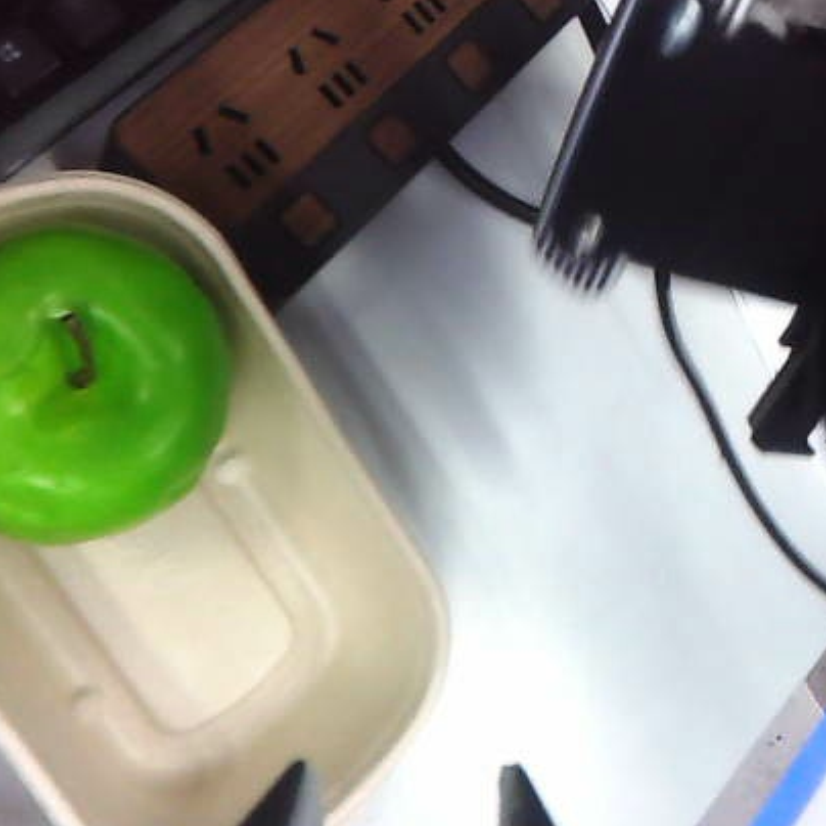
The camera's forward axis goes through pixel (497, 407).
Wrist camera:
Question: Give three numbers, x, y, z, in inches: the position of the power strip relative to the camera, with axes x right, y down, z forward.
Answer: (-2.5, -3.4, 11.4)

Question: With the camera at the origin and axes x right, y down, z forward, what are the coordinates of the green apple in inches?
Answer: (-4.1, -0.2, 8.6)

